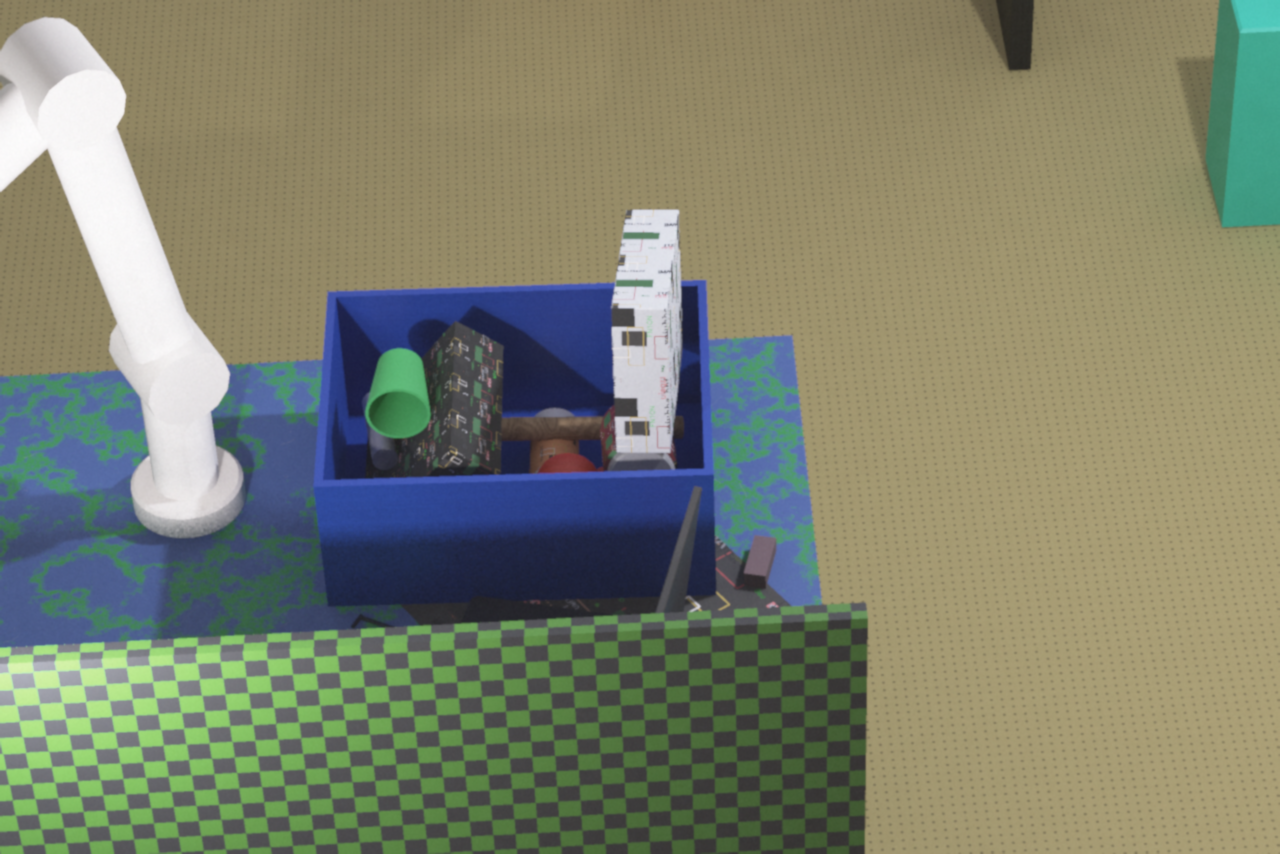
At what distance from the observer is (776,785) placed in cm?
360.0

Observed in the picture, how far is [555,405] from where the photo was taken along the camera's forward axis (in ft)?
13.814

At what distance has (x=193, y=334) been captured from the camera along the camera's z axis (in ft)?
13.010

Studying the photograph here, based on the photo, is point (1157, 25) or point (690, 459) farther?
point (1157, 25)

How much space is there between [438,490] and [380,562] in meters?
0.118

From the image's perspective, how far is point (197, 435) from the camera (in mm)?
4026

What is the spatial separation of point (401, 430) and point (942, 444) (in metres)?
1.273

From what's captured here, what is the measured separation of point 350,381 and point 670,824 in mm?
773

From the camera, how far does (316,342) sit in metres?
5.301

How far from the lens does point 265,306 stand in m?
5.360

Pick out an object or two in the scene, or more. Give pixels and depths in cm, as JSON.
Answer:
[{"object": "block", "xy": [760, 561], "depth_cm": 400.6}, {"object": "box", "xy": [647, 331], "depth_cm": 384.9}]

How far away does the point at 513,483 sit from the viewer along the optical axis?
3.888m

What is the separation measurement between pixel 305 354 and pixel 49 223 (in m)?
0.481

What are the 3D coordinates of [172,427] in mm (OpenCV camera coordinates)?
(-481, 1, 4007)

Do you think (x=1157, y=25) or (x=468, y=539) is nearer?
(x=468, y=539)

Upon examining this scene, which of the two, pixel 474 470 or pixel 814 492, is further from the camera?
pixel 814 492

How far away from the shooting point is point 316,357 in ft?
17.317

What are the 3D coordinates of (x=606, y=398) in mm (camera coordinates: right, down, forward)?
(-36, -31, 4204)
